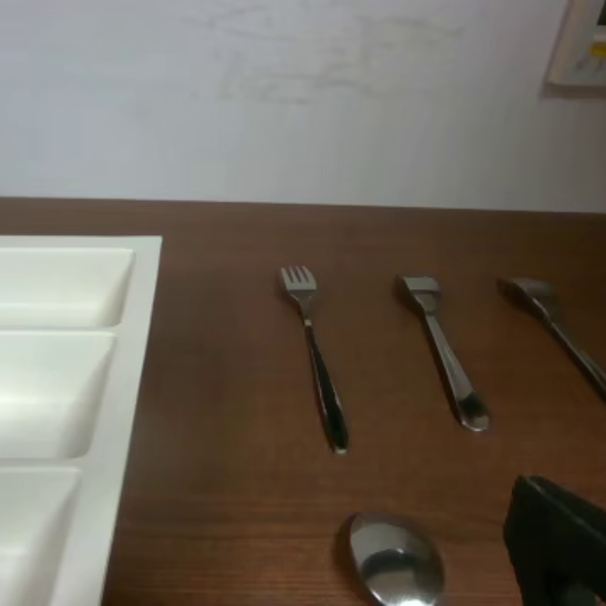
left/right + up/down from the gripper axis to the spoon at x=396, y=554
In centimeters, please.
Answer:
right: 7.6 cm, down: 15.0 cm
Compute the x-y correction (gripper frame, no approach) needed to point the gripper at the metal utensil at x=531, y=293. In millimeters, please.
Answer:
right: 242 mm, down: 113 mm
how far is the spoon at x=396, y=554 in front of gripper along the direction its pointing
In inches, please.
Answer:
4.6 in
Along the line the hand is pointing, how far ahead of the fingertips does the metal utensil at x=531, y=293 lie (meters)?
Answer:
0.348 m
